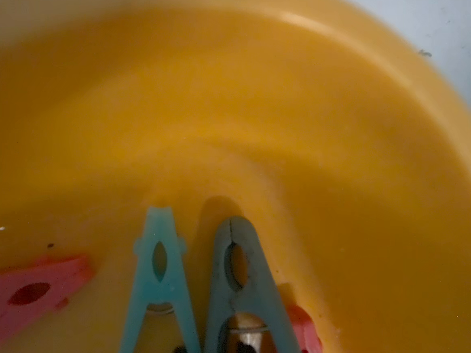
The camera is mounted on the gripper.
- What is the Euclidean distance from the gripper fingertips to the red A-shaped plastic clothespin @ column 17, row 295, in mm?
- That's about 64 millimeters.
